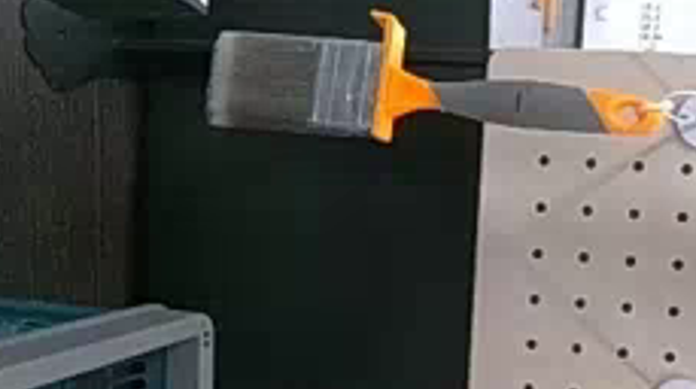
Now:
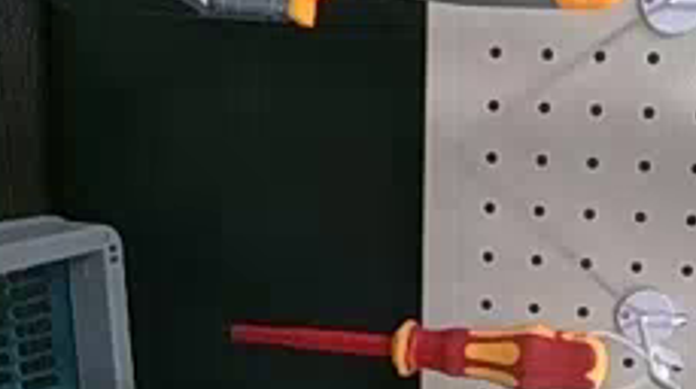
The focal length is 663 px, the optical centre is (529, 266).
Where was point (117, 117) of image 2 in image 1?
[197, 207]
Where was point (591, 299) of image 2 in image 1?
[626, 386]
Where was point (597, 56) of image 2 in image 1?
[636, 166]
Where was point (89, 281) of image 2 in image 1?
[183, 363]
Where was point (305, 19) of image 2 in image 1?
[384, 136]
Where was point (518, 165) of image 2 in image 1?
[562, 261]
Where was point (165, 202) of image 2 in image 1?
[235, 284]
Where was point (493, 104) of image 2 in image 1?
[541, 206]
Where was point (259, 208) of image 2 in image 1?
[321, 292]
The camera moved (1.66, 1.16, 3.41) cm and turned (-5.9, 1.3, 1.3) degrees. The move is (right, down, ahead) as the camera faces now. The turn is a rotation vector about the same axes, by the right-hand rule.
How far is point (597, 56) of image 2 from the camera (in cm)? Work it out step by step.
In image 1: (636, 166)
Lens distortion: small
With the camera's turn undone = (636, 166) rotated by (5.9, -1.3, -1.3) degrees = (620, 93)
Parallax in y = 93 - 56 = 37 px
Pixels from centre = 93 - 266 = -173 px
Depth = (focal length · move down - pixels from centre · move ahead) / parallax = (663 · 1.16 - (-173) · 3.41) / 37 = (769.08 - (-589.93)) / 37 = 1359.01 / 37 = 36.7 cm
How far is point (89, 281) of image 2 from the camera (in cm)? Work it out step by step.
In image 1: (183, 363)
Lens distortion: small
With the camera's turn undone = (183, 363) rotated by (5.9, -1.3, -1.3) degrees = (169, 303)
Parallax in x = 169 - 89 = 80 px
Pixels from centre = 169 - 529 = -360 px
Depth = (focal length · move right - pixels from centre · move ahead) / parallax = (663 · 1.66 - (-360) · 3.41) / 80 = (1100.58 - (-1227.6)) / 80 = 2328.18 / 80 = 29.1 cm
